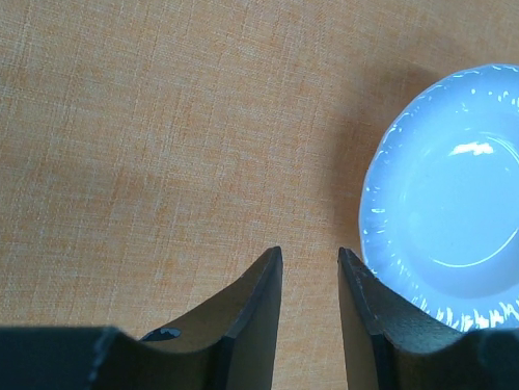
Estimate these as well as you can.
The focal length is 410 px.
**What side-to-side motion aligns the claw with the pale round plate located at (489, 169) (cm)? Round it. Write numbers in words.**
right fifteen centimetres

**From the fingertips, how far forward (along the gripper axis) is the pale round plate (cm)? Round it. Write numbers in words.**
fifteen centimetres

